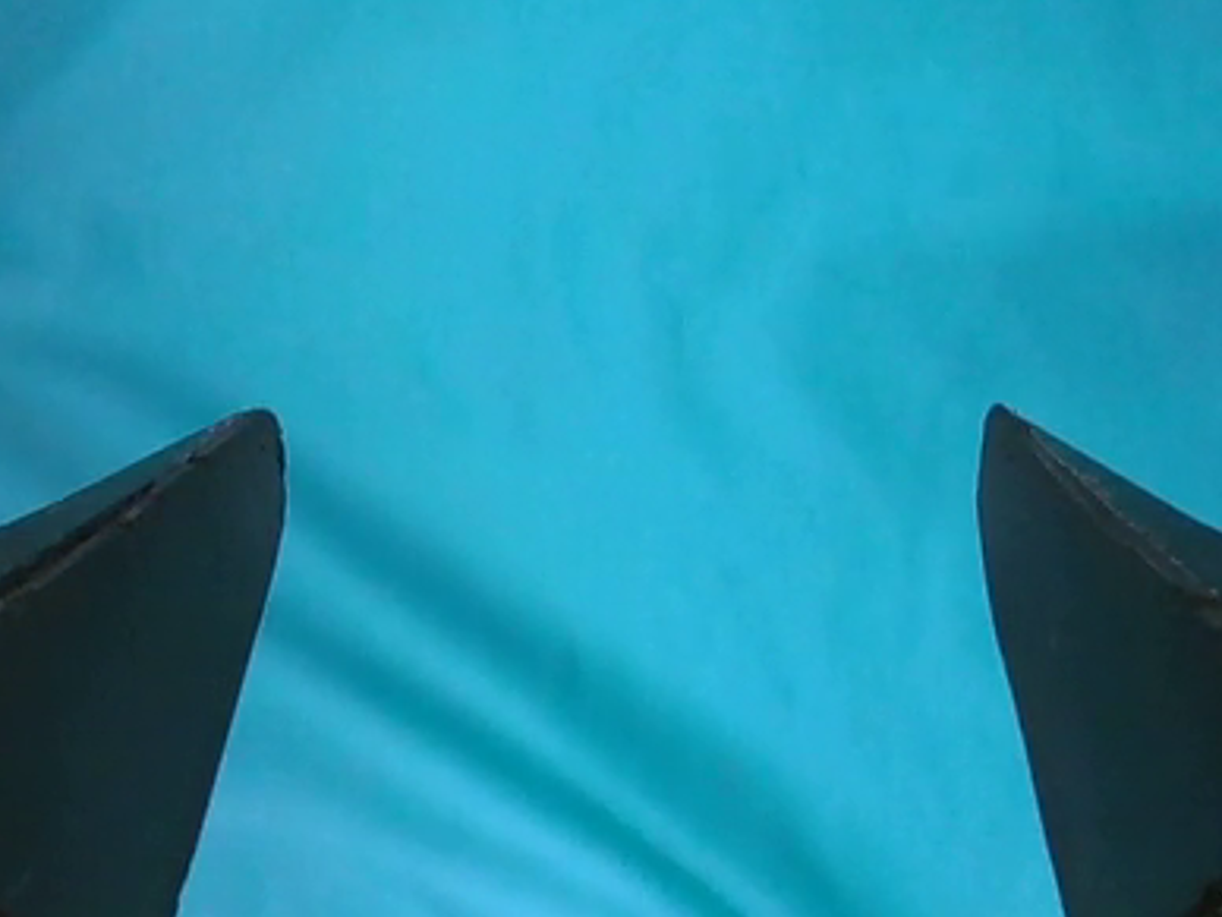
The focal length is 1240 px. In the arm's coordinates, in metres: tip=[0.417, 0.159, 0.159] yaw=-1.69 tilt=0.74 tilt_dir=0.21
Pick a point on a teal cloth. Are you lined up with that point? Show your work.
Teal cloth: pixel (820, 33)
Going straight down, the gripper lands at: (830, 262)
Error right in the image ≈ -0.003 m
Error up in the image ≈ 0.052 m
Image right, in the arm's axes = (cos(yaw), sin(yaw)) = (cos(-1.69), sin(-1.69)) = (-0.119, -0.993)
Image up, in the arm's axes = (-sin(yaw), cos(yaw)) = (0.993, -0.119)
Move = error right · image right + error up · image up = -0.003 · (-0.119, -0.993) + 0.052 · (0.993, -0.119) = (0.052, -0.003) m
New position = tip + move = (0.417, 0.159) + (0.052, -0.003) = (0.469, 0.156) m
Length of the move = √(0.052² + (-0.003)²) = 0.052 m
Lined up (within 0.02 m)? 0.052 ≥ 0.02, so no
